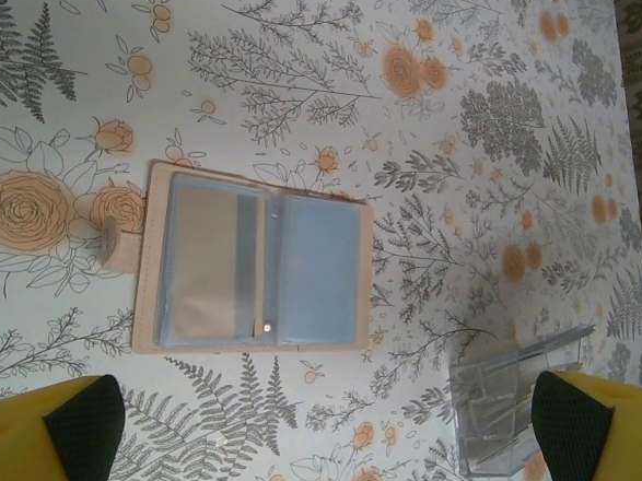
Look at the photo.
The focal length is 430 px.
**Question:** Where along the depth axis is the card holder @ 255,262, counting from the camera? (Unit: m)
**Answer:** 0.259 m

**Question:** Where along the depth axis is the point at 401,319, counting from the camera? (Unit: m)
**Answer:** 0.336 m

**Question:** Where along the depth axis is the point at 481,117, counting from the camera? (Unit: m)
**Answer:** 0.419 m

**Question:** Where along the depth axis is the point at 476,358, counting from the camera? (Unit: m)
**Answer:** 0.386 m

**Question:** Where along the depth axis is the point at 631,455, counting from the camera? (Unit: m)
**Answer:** 0.065 m

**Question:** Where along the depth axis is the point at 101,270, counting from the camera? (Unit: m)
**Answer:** 0.218 m

